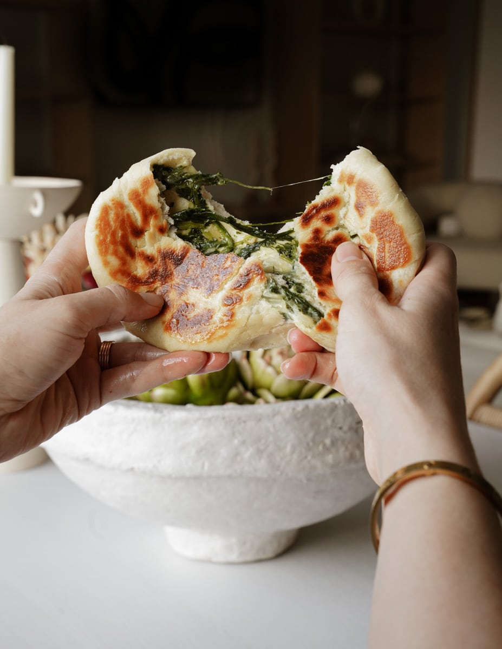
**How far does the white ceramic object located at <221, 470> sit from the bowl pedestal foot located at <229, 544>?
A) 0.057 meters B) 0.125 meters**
B

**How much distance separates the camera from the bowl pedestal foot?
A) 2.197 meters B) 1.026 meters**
B

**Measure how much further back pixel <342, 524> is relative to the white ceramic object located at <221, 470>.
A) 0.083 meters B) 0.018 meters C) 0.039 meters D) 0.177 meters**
D

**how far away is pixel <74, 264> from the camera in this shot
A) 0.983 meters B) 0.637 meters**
A

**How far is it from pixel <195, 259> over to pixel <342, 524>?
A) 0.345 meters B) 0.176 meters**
A

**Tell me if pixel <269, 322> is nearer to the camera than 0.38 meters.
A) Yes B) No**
B

